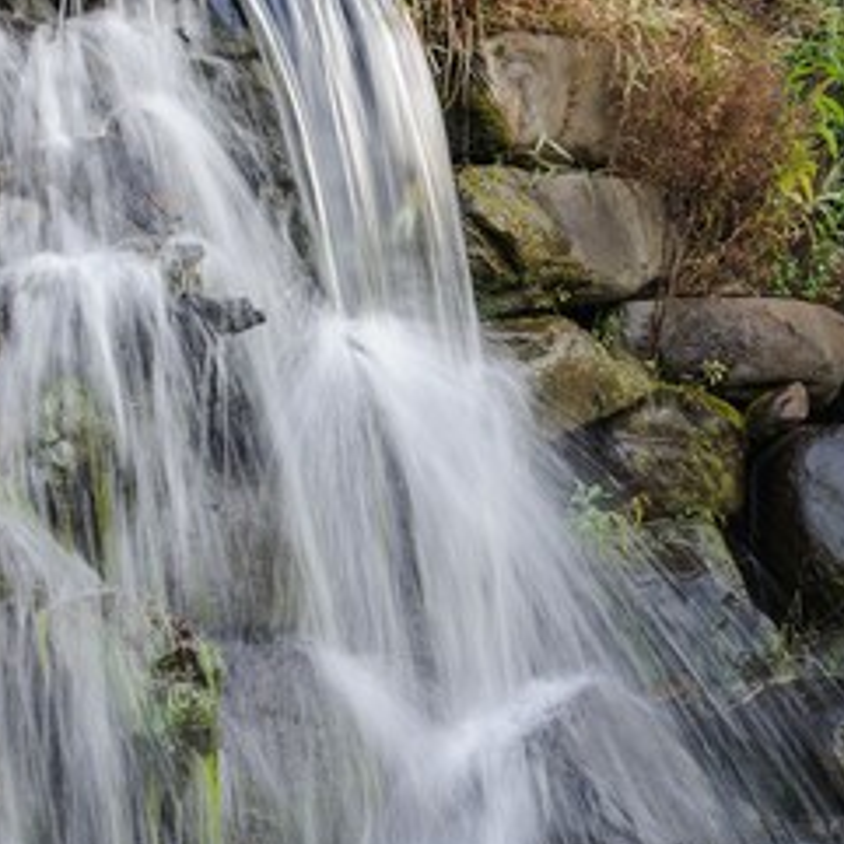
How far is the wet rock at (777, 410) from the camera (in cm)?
748.4
